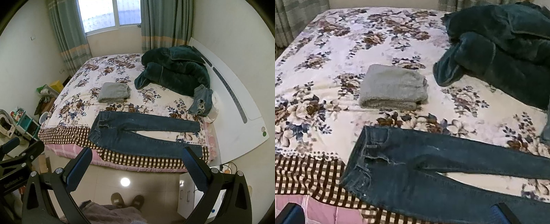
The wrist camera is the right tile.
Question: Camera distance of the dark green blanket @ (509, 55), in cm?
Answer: 108.1cm.

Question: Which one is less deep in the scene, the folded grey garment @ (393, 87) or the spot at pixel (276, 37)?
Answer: The folded grey garment @ (393, 87).

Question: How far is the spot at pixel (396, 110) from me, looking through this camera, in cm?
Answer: 100.0cm.

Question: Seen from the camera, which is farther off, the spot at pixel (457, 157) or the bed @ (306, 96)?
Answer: The bed @ (306, 96).

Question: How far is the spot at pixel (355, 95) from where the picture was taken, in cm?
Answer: 105.3cm.

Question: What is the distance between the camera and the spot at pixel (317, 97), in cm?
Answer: 103.7cm.

